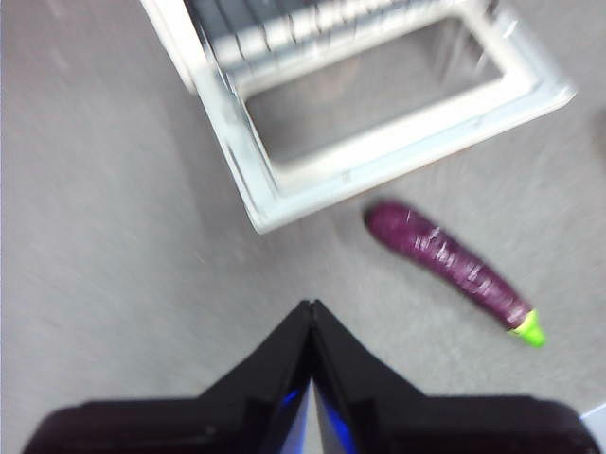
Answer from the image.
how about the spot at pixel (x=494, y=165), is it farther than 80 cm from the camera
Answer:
No
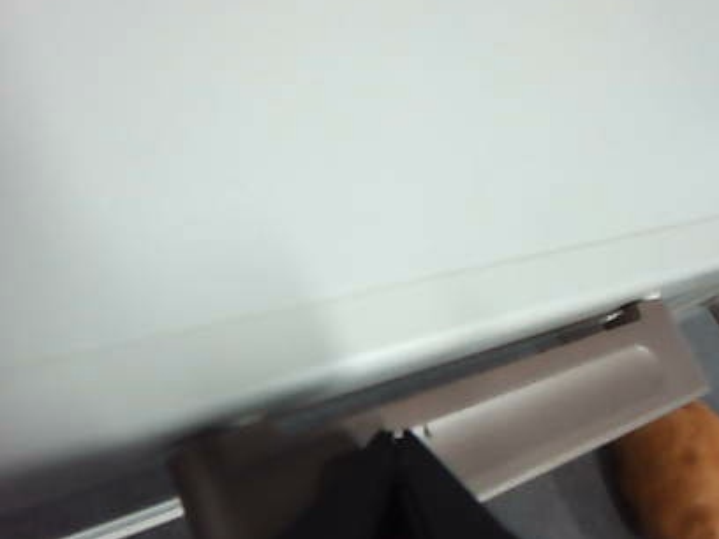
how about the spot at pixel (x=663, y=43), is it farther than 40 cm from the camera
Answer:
No
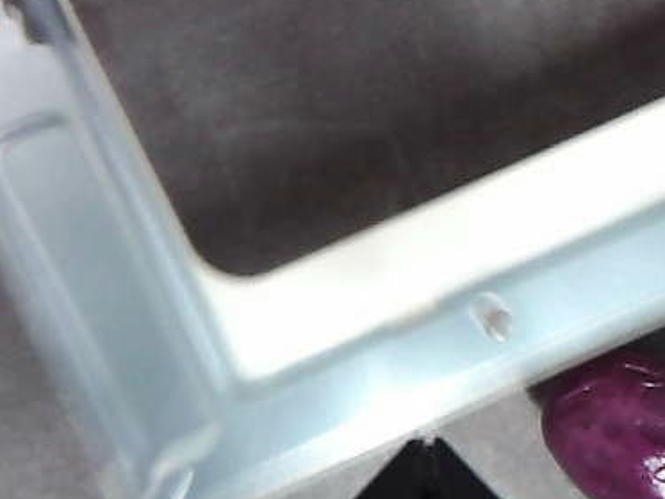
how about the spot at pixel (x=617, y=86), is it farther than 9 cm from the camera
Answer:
Yes
